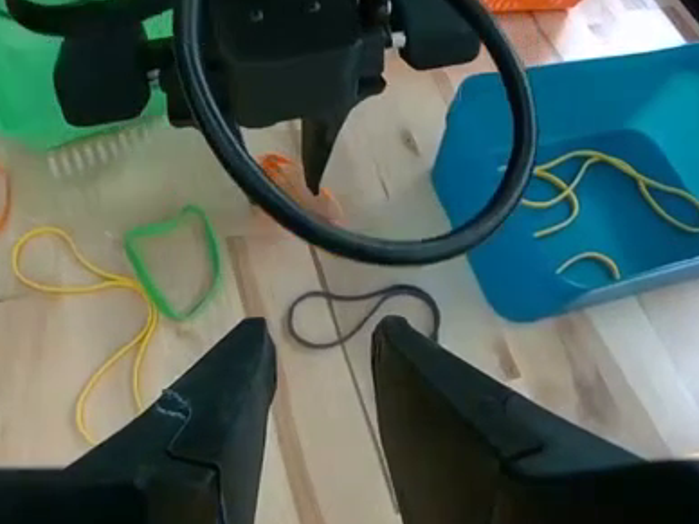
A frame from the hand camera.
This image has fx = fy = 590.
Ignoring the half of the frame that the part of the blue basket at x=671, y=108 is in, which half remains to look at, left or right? Left.
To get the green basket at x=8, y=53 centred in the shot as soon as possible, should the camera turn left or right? Left.
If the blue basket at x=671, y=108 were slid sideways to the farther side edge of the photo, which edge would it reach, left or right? Left.
